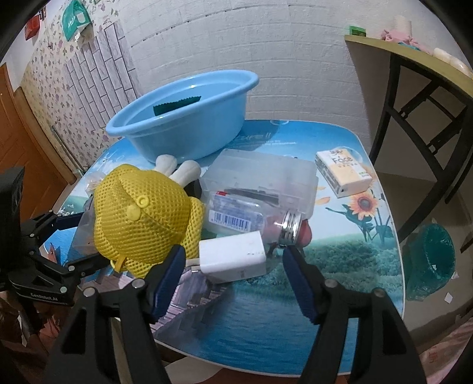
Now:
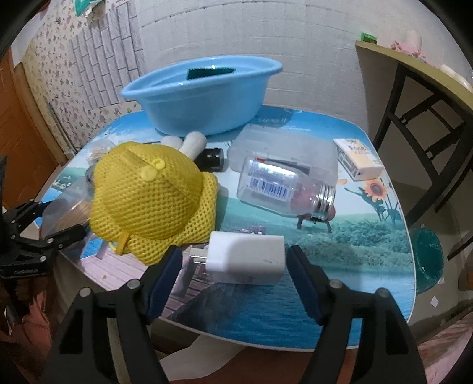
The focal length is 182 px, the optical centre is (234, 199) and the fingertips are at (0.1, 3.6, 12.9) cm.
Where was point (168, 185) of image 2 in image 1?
[151, 224]
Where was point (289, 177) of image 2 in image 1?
[250, 209]
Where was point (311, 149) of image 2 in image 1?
[283, 173]
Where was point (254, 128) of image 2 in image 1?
[229, 153]
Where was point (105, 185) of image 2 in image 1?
[103, 216]
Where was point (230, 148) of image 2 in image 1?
[203, 179]
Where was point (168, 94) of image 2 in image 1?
[145, 130]
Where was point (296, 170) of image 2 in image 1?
[258, 202]
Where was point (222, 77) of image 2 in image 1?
[189, 108]
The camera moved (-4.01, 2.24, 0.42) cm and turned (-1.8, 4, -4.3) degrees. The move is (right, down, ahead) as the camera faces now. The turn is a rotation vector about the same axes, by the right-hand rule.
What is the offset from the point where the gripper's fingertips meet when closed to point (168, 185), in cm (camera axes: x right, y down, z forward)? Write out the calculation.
In image 1: (151, 224)
Lens distortion: too large to triangulate
Depth by eye ≈ 11.9 cm
Right of the camera ≈ -4.6 cm
Down from the camera ≈ -0.9 cm
From the fingertips = (right, down, depth) − fingertips = (-4.6, -0.9, 11.9) − (0.1, 3.6, 12.9) = (-4.7, -4.5, -1.0) cm
Between the fingers? no
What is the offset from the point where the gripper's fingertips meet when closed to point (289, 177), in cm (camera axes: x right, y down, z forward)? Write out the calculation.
In image 1: (250, 209)
Lens distortion: small
Corrected for the turn = (250, 209) rotated by (1.8, -4, 4.3) degrees = (237, 204)
Parallax in x = 237 − 289 = -52 px
Pixels from centre = 237 − 234 = 3 px
Depth = (focal length × move right − pixels from centre × move ahead) / parallax = (182 × (-4.01) − 3 × 0.42) / (-52) = (-729.82 − 1.26) / (-52) = -731.08 / (-52) = 14.1 cm
Right of the camera ≈ 4.4 cm
Down from the camera ≈ -1.8 cm
From the fingertips = (right, down, depth) − fingertips = (4.4, -1.8, 14.1) − (0.1, 3.6, 12.9) = (4.3, -5.4, 1.2) cm
Between the fingers? no
